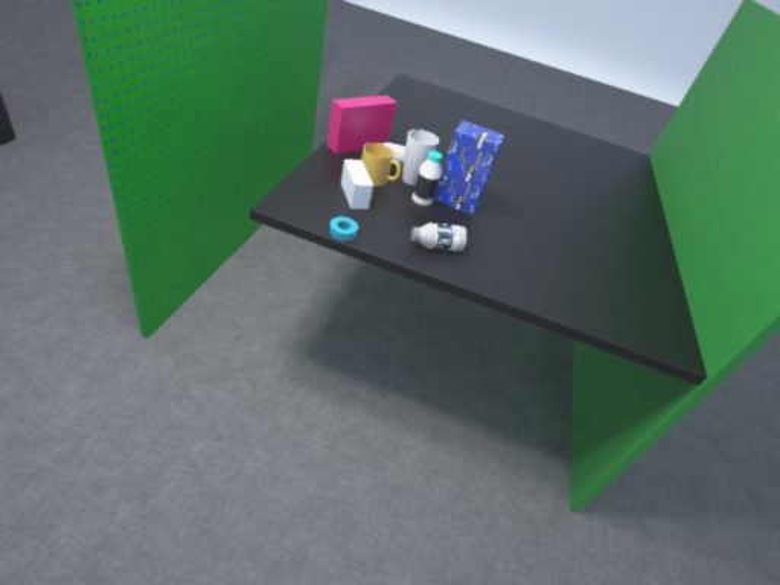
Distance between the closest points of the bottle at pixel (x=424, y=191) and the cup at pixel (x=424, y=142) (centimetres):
2.7
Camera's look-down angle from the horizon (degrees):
41
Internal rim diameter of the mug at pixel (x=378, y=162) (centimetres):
7.4
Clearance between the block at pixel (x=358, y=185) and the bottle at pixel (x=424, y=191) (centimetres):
13.1
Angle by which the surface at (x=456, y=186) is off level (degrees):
90
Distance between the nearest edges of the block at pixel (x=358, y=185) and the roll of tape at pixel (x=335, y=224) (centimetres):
7.0
